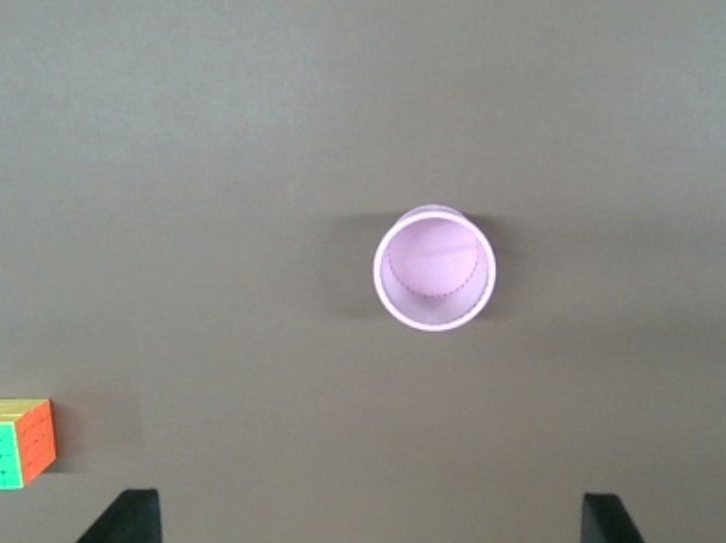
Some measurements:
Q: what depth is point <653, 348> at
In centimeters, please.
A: 62.2
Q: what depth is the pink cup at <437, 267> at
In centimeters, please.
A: 62.0
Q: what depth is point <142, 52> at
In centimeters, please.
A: 61.3
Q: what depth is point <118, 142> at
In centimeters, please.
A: 62.8
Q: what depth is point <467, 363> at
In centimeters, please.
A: 63.8
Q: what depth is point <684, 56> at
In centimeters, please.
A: 57.7
